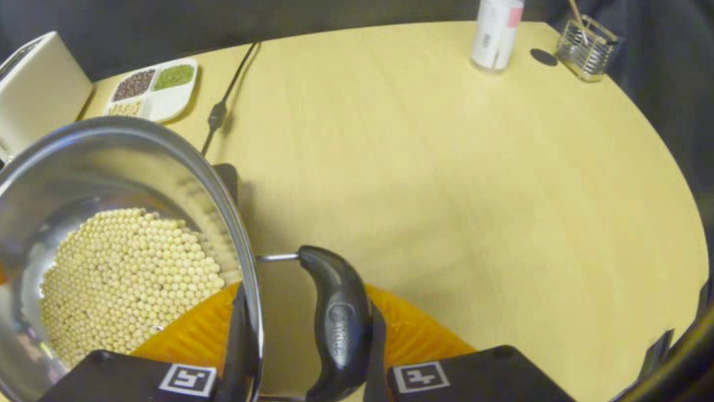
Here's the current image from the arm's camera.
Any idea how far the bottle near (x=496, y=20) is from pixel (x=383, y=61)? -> ~184 millimetres
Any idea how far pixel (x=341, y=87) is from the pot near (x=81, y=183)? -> ~332 millimetres
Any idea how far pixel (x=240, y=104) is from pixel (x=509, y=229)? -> ~363 millimetres
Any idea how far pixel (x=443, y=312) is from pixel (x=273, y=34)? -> ~510 millimetres
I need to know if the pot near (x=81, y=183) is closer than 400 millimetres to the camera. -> yes
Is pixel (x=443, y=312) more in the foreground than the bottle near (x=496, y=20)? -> yes
